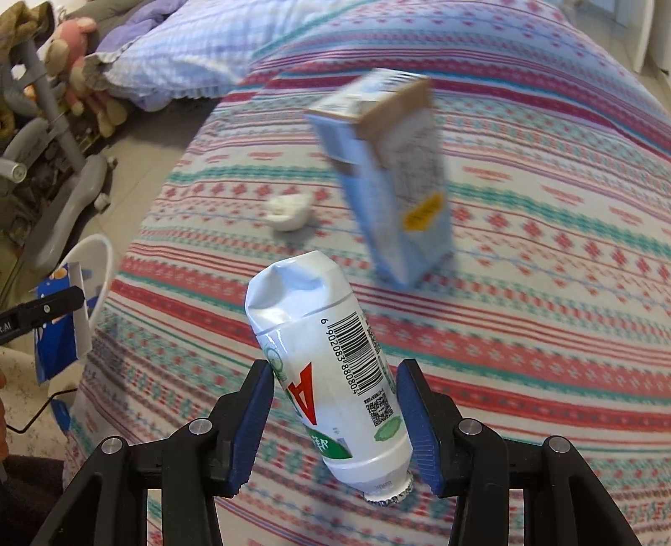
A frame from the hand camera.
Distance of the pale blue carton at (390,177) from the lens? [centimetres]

Depth: 11.6 cm.

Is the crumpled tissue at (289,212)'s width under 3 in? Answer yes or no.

yes

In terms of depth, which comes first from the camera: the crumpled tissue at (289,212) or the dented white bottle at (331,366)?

It's the dented white bottle.

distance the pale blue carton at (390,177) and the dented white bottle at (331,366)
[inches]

approx 3.1 in

